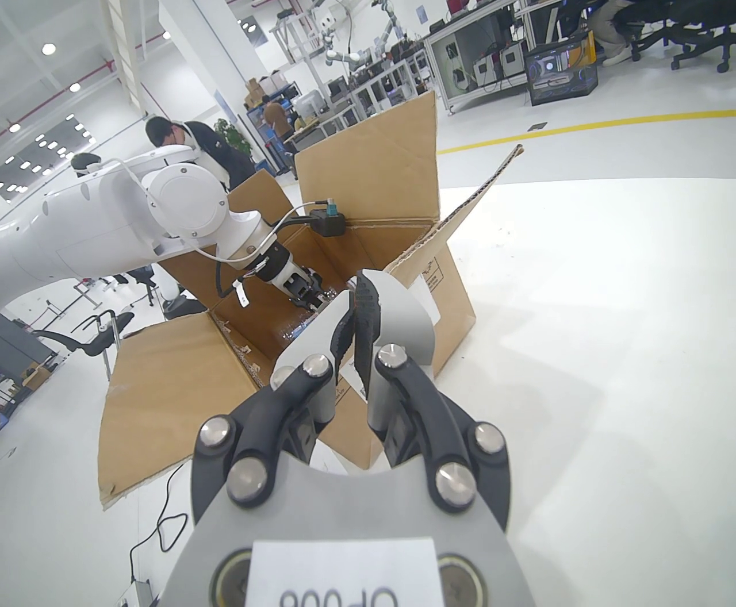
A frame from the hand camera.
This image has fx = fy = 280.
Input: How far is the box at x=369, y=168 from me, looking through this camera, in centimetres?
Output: about 30 centimetres
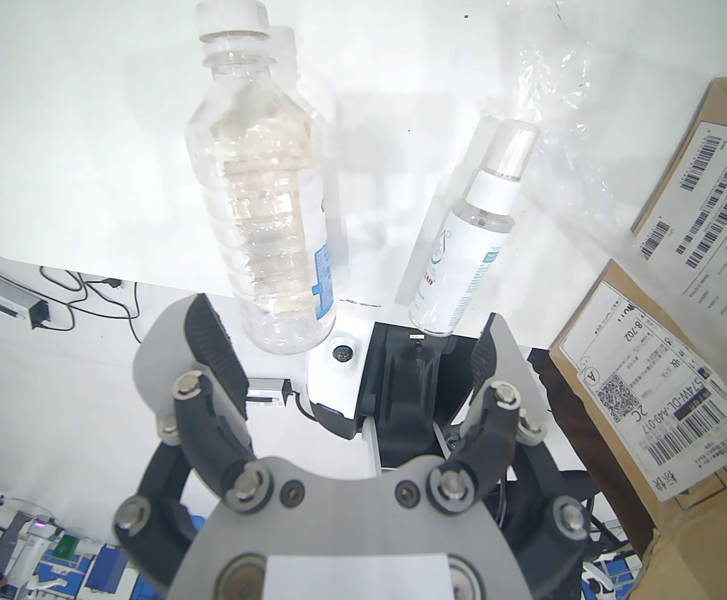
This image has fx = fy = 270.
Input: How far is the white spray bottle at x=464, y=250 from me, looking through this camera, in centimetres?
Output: about 17 centimetres
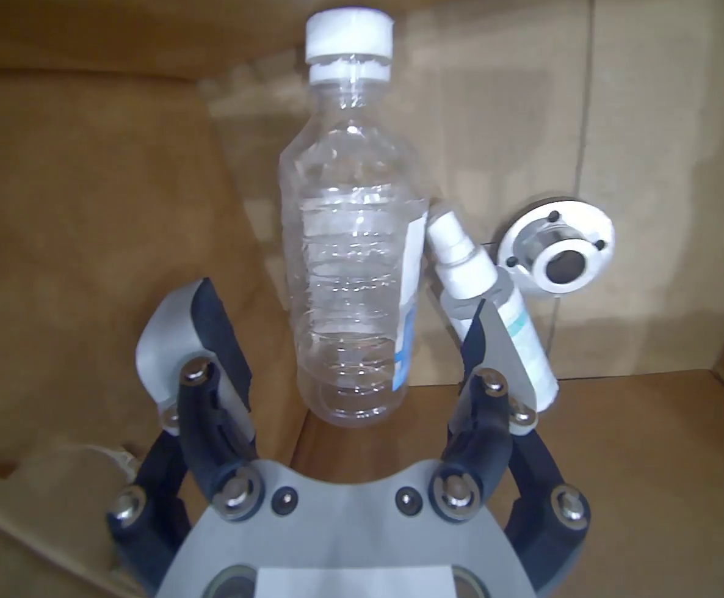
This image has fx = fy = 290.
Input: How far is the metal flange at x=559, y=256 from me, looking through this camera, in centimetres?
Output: about 15 centimetres
